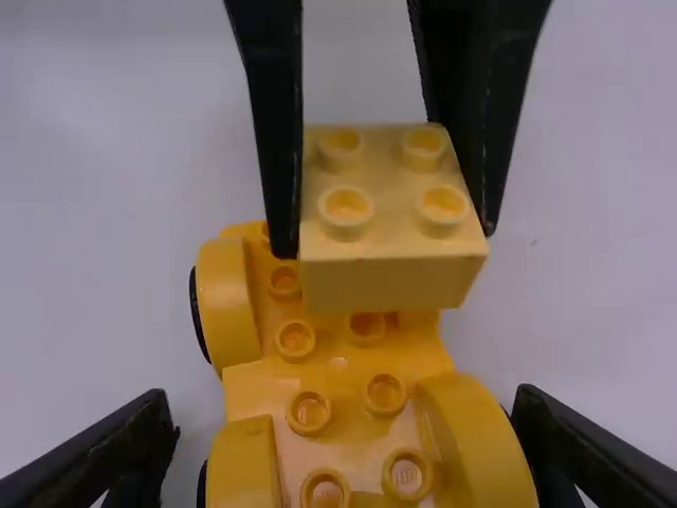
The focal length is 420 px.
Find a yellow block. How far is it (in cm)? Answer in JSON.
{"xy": [394, 240], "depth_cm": 7.3}
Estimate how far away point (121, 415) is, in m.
0.08
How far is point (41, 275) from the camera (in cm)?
13.4
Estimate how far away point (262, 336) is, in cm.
9.6
